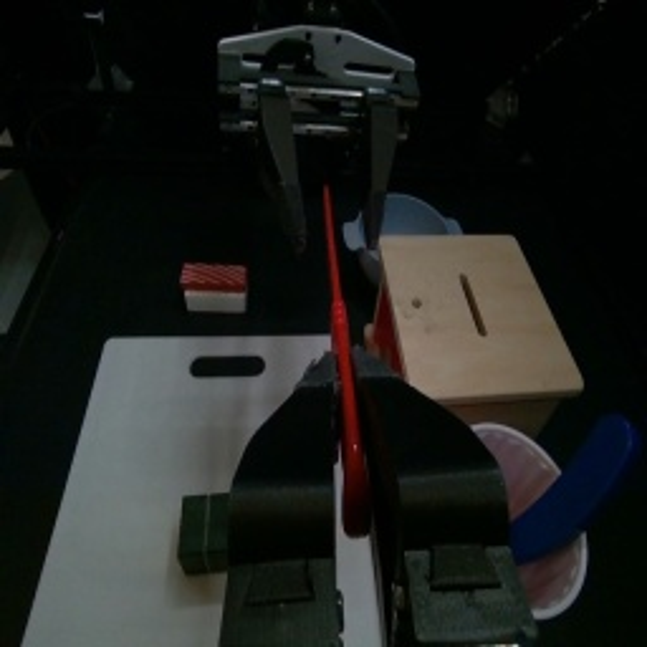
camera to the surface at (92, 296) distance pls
I'd say 459 mm.
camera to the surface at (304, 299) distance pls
I'd say 486 mm.
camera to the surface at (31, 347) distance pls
I'd say 417 mm.
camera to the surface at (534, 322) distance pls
I'd say 344 mm.
